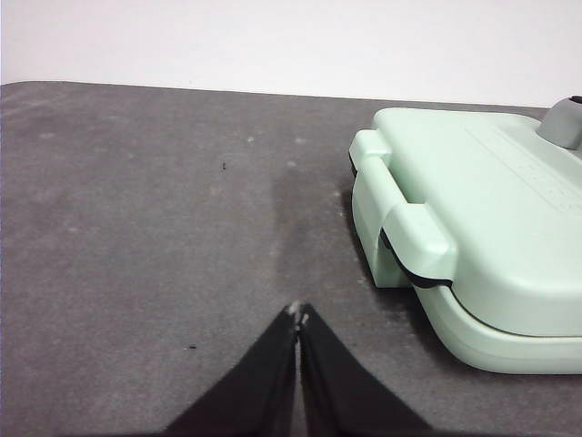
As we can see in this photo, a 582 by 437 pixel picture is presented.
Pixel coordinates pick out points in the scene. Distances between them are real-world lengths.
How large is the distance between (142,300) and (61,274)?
65 mm

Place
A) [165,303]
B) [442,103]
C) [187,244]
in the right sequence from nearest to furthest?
[165,303] → [187,244] → [442,103]

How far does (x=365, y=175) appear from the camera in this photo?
31.4 centimetres

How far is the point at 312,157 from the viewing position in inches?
19.09

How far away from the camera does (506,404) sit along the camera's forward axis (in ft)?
0.762

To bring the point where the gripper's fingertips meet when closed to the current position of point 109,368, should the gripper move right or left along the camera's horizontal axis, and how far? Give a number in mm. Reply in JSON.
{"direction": "left", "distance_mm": 105}

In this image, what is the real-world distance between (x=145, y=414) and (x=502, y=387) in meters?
0.198

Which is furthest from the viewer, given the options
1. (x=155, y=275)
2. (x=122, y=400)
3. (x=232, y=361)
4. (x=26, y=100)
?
(x=26, y=100)

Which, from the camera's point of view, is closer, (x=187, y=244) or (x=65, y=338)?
(x=65, y=338)

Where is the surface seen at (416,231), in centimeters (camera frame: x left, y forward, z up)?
(-6.6, 23.0, -0.7)

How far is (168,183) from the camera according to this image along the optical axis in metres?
0.405

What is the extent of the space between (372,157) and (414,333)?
134 millimetres

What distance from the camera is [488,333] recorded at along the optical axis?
204mm

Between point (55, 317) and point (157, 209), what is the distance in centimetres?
13.1

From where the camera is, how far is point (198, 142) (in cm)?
49.3

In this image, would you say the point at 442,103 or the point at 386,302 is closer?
the point at 386,302

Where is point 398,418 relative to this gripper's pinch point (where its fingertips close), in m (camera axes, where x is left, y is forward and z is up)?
(-0.016, -0.055, -0.003)

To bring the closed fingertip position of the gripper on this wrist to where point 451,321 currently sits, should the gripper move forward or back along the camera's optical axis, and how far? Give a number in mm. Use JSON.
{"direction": "forward", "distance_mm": 96}

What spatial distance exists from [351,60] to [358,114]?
0.336 feet

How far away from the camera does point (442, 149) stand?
12.16 inches

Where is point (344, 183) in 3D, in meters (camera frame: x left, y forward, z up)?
(-0.049, 0.436, 0.037)

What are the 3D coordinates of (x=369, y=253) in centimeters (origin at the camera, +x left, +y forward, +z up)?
(-5.3, 30.6, -2.6)

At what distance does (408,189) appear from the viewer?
28.0cm

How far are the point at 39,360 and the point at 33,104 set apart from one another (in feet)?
1.459

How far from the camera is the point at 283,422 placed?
0.310 feet

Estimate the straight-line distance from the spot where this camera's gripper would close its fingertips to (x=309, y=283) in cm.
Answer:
18.0

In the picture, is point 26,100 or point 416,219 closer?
point 416,219
